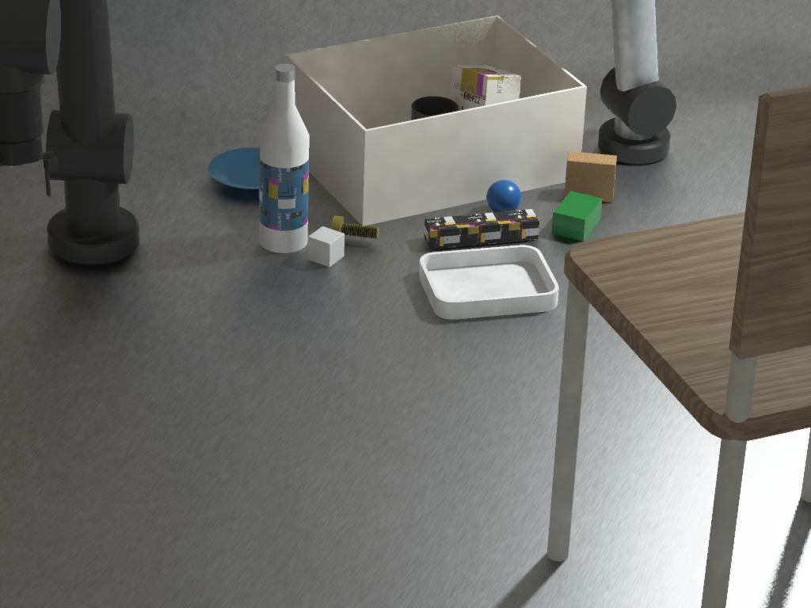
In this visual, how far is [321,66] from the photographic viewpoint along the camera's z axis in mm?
4128

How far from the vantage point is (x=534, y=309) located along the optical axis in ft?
12.263

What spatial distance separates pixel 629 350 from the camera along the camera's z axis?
3659mm

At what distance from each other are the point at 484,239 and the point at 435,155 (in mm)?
161

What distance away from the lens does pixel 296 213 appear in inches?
151.15

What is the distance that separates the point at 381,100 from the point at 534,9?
0.589m

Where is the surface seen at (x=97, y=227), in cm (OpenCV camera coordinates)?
(-47.4, -11.7, 381.6)

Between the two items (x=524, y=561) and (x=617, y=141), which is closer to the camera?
(x=524, y=561)

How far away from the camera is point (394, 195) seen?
12.955 ft

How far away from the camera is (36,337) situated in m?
3.633

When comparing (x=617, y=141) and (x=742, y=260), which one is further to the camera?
(x=617, y=141)

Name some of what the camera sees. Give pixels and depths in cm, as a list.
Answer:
- block [576,216]: 392.0 cm
- tray [488,282]: 380.8 cm

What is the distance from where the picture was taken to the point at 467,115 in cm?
394.0

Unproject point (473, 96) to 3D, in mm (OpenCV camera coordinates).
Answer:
(112, -342, 4087)

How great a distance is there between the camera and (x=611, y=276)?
2.929 metres

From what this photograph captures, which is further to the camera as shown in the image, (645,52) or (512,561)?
(645,52)

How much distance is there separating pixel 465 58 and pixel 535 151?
298 millimetres

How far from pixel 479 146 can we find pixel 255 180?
0.377 metres
